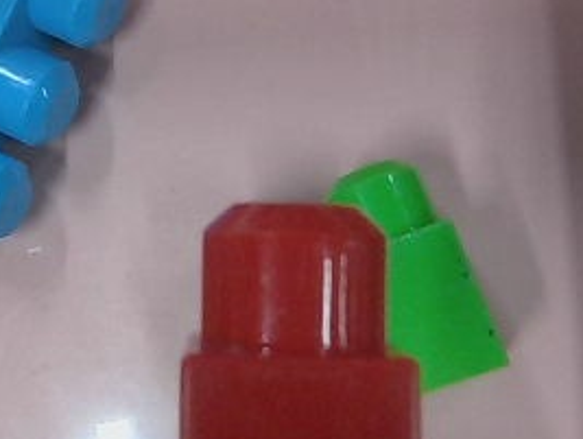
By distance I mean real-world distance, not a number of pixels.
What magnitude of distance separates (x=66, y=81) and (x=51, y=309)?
0.069 metres

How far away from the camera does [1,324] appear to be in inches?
12.03

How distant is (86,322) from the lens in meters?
0.302

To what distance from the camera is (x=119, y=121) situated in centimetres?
30.7

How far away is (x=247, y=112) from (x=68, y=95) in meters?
0.053

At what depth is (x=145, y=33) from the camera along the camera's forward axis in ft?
1.012

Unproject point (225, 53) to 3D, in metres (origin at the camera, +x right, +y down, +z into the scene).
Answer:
(-0.020, -0.050, 0.304)

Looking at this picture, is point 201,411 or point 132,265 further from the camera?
point 132,265

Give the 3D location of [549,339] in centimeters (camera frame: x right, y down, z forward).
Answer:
(6.9, 3.2, 28.3)

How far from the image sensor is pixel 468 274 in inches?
10.11

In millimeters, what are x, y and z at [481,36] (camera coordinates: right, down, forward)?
(54, -53, 294)

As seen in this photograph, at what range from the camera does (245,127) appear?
0.301m

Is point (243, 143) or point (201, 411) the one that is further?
point (243, 143)

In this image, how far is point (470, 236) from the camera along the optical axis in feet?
0.947

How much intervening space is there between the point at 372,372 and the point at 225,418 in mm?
21

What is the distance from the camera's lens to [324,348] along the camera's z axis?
14.2 cm

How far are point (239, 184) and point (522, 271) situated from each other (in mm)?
84

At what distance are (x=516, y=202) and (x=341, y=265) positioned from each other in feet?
0.503

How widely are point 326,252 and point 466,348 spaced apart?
118 mm

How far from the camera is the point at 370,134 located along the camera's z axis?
295 millimetres
